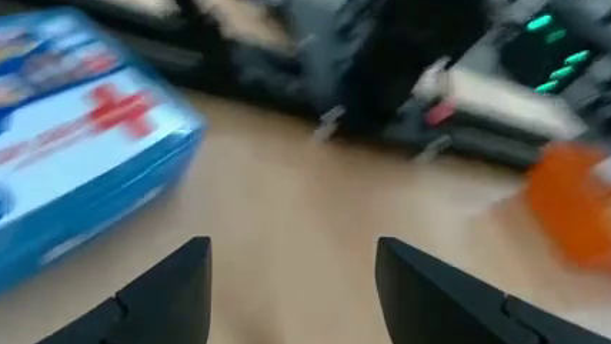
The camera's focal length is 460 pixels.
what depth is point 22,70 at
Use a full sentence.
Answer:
Looking through the camera, point 22,70 is about 22.7 cm away.
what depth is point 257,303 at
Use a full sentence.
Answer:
Looking through the camera, point 257,303 is about 25.3 cm away.
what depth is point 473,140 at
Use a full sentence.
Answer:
Looking through the camera, point 473,140 is about 46.8 cm away.
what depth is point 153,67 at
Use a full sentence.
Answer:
Looking through the camera, point 153,67 is about 33.3 cm away.
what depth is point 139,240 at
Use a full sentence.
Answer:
Looking through the camera, point 139,240 is about 24.4 cm away.
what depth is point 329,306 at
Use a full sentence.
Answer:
Looking through the camera, point 329,306 is about 27.5 cm away.
